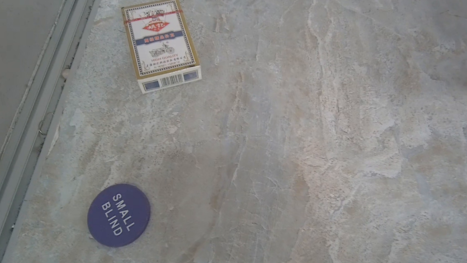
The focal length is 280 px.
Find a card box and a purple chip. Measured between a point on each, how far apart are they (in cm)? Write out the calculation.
Card box: at (161, 45), depth: about 26.5 cm
Purple chip: at (118, 214), depth: about 21.9 cm
Difference in the image plane: about 14.3 cm
Depth difference = 26.5 - 21.9 = 4.6 cm
Distance = sqrt(difference in the image plane^2 + depth difference^2) = sqrt(14.3^2 + 4.6^2) = 15.0 cm
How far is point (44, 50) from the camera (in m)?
0.327
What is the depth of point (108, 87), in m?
0.266
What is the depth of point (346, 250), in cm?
22.2
